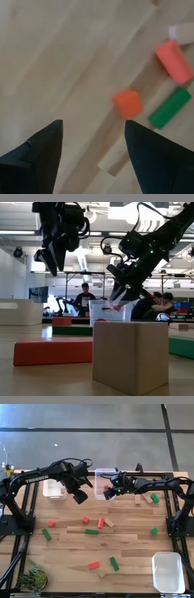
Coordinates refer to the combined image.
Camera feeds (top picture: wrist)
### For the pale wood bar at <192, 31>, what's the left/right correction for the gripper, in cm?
Roughly 15.2 cm to the right.

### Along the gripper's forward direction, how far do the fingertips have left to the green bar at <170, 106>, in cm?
About 15.9 cm.

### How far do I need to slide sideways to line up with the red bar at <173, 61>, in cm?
Looks like 12.2 cm to the right.

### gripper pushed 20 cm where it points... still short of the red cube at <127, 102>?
Nope

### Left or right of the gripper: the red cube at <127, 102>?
My answer: right.

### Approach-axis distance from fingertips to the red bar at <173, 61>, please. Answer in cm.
15.6 cm ahead.

